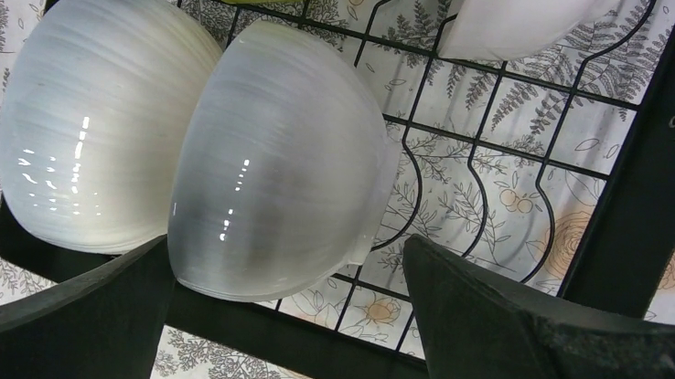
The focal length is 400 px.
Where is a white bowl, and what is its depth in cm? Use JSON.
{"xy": [288, 167], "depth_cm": 11.9}
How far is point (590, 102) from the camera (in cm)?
21.5
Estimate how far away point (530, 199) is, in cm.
22.4
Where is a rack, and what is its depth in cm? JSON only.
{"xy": [622, 254], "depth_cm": 17.5}
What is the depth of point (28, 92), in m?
0.126
